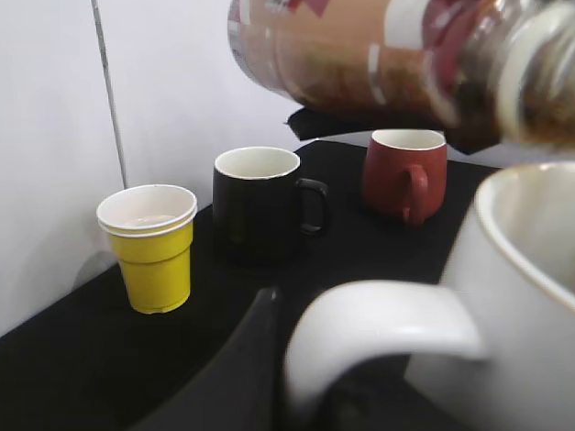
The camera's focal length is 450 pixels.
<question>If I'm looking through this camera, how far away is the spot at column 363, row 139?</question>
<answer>0.722 meters</answer>
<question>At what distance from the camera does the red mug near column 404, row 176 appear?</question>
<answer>0.475 meters</answer>
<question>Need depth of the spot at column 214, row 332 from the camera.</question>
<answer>0.345 meters</answer>
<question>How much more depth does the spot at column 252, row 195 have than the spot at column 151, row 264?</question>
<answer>0.060 meters</answer>
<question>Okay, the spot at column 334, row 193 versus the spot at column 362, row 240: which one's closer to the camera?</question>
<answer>The spot at column 362, row 240</answer>
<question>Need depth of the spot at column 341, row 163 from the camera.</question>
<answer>0.653 meters</answer>
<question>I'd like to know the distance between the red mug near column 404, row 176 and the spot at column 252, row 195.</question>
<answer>0.173 meters</answer>
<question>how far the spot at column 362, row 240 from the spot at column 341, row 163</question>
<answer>0.215 meters</answer>
